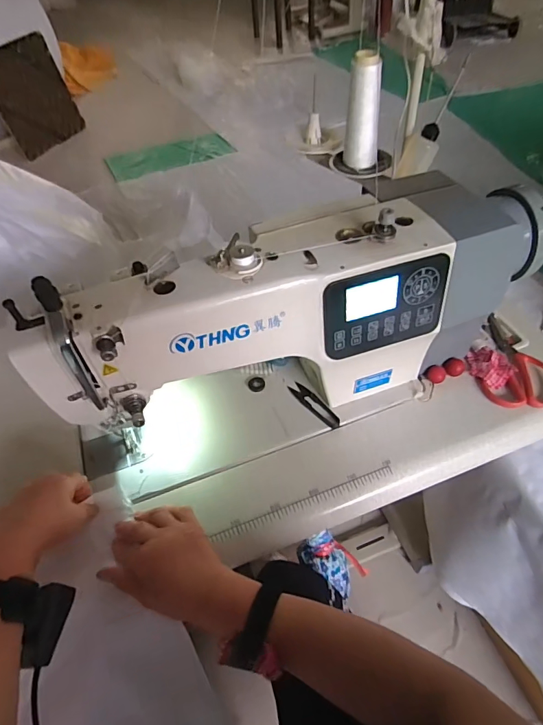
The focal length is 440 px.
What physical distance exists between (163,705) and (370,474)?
1.145 feet

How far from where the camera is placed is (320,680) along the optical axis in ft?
1.19

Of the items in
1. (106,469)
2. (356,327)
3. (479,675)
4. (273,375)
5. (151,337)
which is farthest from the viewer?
(479,675)

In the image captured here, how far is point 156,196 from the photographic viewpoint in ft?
8.91

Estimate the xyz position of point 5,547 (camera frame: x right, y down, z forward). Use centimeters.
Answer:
(-23.5, 16.5, 38.0)

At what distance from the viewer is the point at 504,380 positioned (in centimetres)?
61.3

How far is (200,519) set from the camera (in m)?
0.51

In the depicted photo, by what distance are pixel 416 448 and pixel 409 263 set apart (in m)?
0.24

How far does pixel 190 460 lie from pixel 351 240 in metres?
0.34

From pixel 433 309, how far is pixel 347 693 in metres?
0.41

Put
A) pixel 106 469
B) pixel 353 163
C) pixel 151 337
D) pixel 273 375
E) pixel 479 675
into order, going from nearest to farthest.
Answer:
1. pixel 151 337
2. pixel 106 469
3. pixel 273 375
4. pixel 353 163
5. pixel 479 675

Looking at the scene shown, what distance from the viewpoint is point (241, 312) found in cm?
45.1

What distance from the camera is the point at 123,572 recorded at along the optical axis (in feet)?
1.44

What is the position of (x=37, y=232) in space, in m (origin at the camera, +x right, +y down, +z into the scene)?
(-0.783, -0.426, 1.546)

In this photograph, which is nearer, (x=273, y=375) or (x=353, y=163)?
(x=273, y=375)

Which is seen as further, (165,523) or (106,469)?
(106,469)

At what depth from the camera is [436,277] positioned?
49.3 centimetres

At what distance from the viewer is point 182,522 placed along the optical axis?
46.6cm

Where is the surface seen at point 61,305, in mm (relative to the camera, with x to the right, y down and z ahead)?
(-202, -53, 436)

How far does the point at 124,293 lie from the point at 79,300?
0.04 metres

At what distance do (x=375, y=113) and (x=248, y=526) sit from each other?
0.72 metres

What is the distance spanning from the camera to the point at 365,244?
1.558ft

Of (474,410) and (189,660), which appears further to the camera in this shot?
(474,410)
